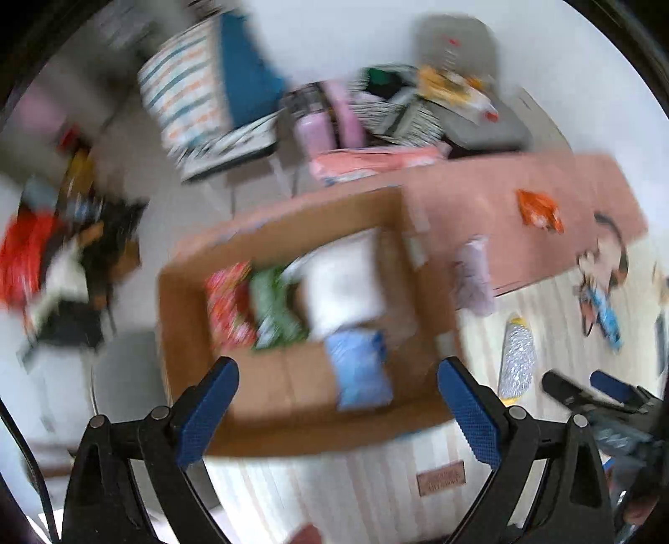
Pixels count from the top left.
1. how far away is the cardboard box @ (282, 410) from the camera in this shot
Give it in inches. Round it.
13
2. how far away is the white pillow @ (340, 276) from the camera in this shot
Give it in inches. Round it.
12
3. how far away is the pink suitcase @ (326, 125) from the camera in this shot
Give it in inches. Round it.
31
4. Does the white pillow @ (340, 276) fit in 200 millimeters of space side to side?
Yep
